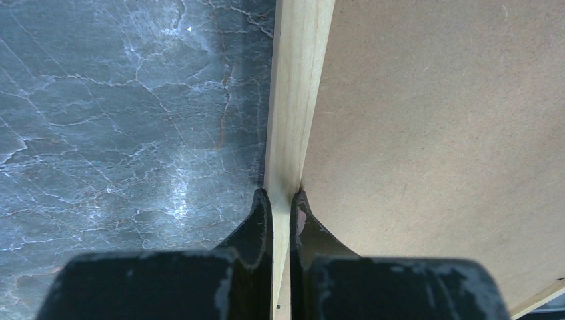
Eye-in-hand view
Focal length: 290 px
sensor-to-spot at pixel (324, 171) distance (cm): 14.6
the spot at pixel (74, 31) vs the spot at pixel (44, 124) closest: spot at pixel (74, 31)
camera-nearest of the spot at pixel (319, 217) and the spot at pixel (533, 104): spot at pixel (533, 104)
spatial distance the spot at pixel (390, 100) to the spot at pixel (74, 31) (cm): 11.7
